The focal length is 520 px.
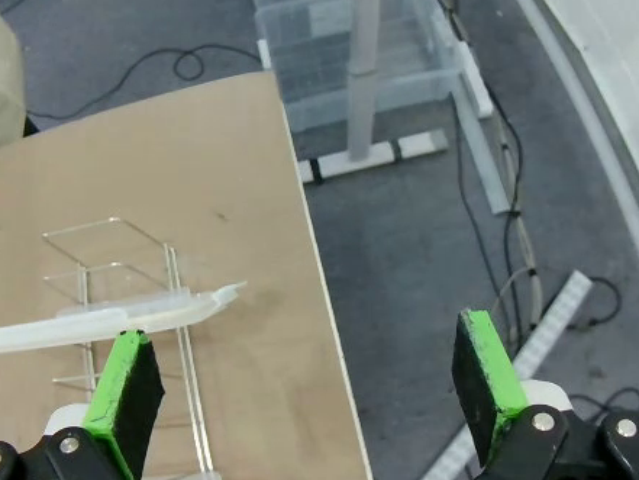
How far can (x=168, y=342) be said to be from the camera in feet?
1.375

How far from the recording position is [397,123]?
57.31 inches

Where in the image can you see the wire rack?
(131,260)

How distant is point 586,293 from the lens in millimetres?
1276

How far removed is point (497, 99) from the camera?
57.82 inches

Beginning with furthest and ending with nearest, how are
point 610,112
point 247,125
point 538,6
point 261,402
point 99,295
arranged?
1. point 538,6
2. point 610,112
3. point 247,125
4. point 99,295
5. point 261,402

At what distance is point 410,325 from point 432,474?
0.373 meters

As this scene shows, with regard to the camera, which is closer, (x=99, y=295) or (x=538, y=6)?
(x=99, y=295)

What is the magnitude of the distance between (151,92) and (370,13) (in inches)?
35.36

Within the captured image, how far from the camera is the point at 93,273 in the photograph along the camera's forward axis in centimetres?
44.2

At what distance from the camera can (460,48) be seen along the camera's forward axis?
1.465 meters

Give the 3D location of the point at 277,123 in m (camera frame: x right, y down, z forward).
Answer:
(-0.038, -0.106, 0.473)

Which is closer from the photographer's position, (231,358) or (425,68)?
(231,358)

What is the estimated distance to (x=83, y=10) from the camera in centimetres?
162.8

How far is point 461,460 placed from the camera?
3.775 ft

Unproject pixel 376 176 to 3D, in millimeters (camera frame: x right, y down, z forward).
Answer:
(153, -171, 1412)

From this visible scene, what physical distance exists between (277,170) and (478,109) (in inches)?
44.46
